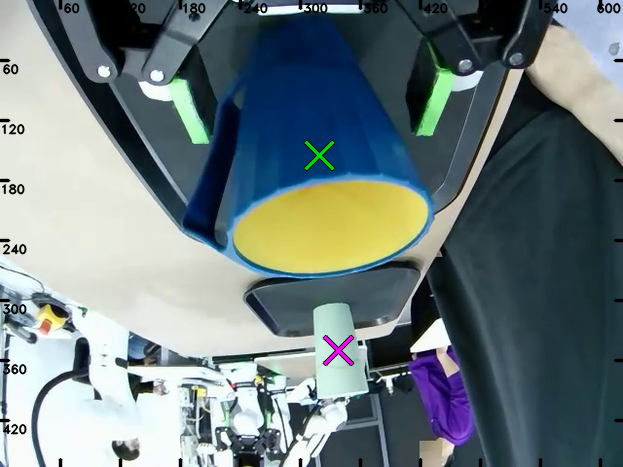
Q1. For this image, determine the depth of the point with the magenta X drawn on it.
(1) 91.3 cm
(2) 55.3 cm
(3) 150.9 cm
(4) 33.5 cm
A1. 2

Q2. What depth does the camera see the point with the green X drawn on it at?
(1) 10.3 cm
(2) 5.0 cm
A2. 1

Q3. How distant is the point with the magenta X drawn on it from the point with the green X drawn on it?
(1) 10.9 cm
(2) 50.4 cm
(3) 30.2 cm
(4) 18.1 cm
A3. 2

